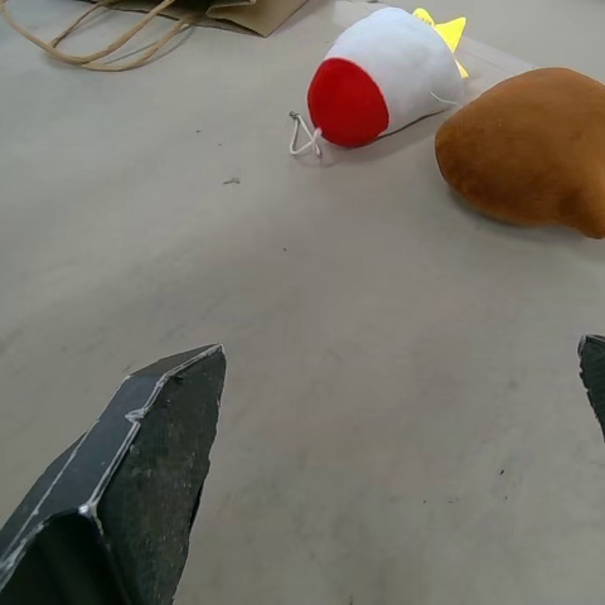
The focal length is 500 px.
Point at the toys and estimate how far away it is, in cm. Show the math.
Pixel: (540, 145)
Edge pixels: (506, 222), (589, 76)
Apparent size = sqrt((589 - 506)**2 + (222 - 76)**2) = 168 px
Real size ~ 7.7 cm
Depth = focal length * real size / apparent size = 500 * 7.7 / 168 = 22.9 cm
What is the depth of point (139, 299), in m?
0.20
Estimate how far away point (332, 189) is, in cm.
24.7
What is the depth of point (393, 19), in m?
0.27
